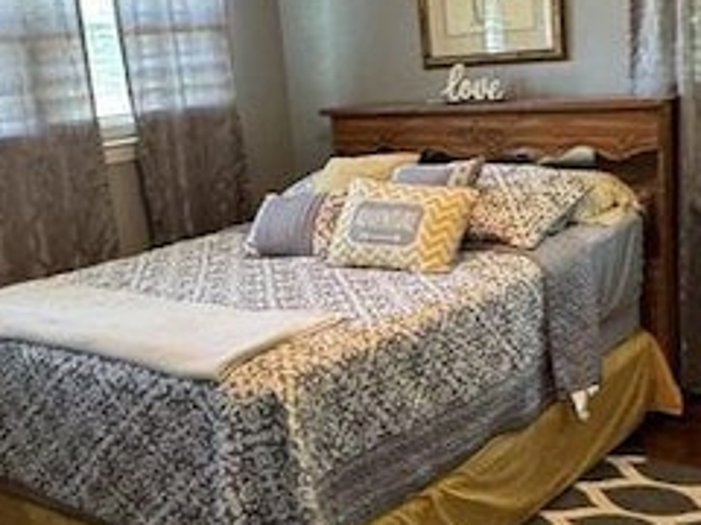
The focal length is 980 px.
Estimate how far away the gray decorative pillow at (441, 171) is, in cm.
365.6
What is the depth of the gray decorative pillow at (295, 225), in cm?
355.9
